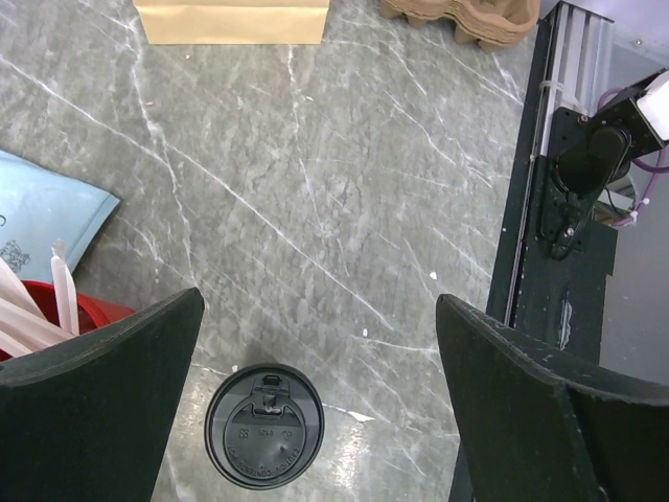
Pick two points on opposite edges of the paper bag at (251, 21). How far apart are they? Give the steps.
True size ≈ 20.7 cm
Endpoints: (142, 21), (324, 21)
Size in the image = 324 - 142 = 182 px
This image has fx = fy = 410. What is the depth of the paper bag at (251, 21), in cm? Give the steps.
Depth = focal length · true size / size in the image = 410 · 20.7 / 182 = 46.6 cm
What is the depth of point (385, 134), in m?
0.513
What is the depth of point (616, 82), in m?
0.601
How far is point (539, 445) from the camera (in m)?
0.075
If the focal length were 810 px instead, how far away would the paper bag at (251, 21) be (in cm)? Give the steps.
Depth = focal length · true size / size in the image = 810 · 20.7 / 182 = 92.1 cm
